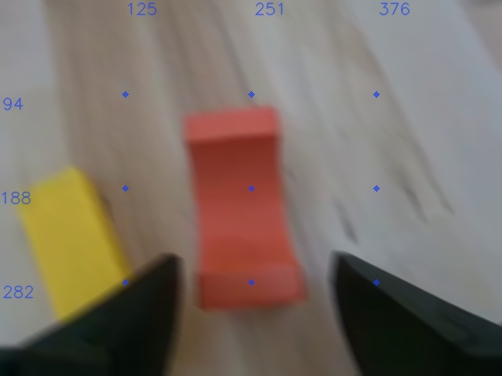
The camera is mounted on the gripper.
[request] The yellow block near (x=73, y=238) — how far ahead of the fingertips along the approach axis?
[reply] The yellow block near (x=73, y=238) is 0.017 m ahead.
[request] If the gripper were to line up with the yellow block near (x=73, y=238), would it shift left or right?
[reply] left
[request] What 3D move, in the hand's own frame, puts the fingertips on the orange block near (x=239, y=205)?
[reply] 0.005 m left, 0.010 m up and 0.028 m forward to get there.
